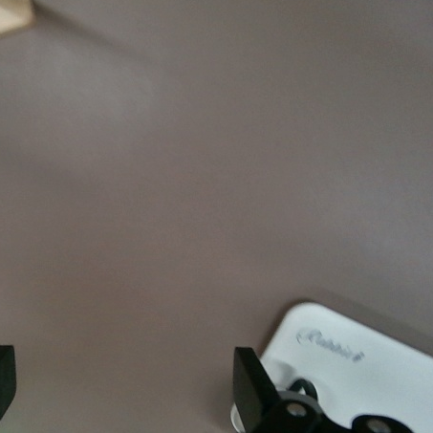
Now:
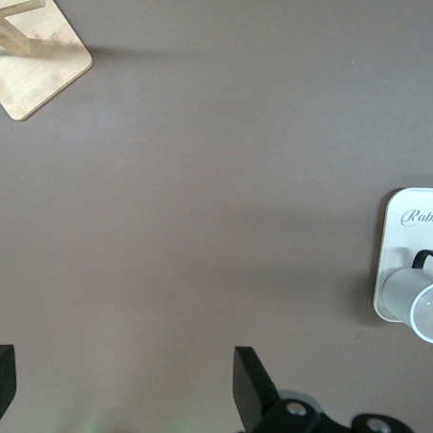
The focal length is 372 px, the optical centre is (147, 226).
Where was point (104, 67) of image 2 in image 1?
[45, 32]
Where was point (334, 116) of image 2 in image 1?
[270, 190]
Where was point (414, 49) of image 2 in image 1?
[387, 154]
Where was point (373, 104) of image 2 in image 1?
[318, 196]
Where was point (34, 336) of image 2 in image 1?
out of view
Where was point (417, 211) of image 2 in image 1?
[318, 332]
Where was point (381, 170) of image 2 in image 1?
[299, 272]
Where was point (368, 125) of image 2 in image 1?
[304, 217]
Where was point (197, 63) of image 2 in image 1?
[144, 69]
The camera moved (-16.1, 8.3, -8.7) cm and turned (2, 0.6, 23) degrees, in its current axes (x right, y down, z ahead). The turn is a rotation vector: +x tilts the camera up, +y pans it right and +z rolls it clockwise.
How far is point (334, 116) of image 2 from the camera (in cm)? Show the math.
Same point in image 1: (270, 190)
Lens distortion: small
With the camera's turn undone = (270, 190) rotated by (-2, -0.6, -23) degrees = (244, 159)
Shift in x = 244 - 334 = -90 px
Pixels from centre = 244 - 147 = 97 px
Depth = (focal length * move right - pixels from centre * move ahead) / shift = (372 * (-16.1) - 97 * (-8.7)) / (-90) = (-5989.2 - (-843.9)) / (-90) = -5145.3 / (-90) = 57.2 cm
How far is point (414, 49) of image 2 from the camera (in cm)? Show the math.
Same point in image 1: (387, 154)
Lens distortion: small
With the camera's turn undone = (387, 154) rotated by (-2, -0.6, -23) degrees = (335, 82)
Shift in x = 335 - 414 = -79 px
Pixels from centre = 335 - 147 = 188 px
Depth = (focal length * move right - pixels from centre * move ahead) / shift = (372 * (-16.1) - 188 * (-8.7)) / (-79) = (-5989.2 - (-1635.6)) / (-79) = -4353.6 / (-79) = 55.1 cm
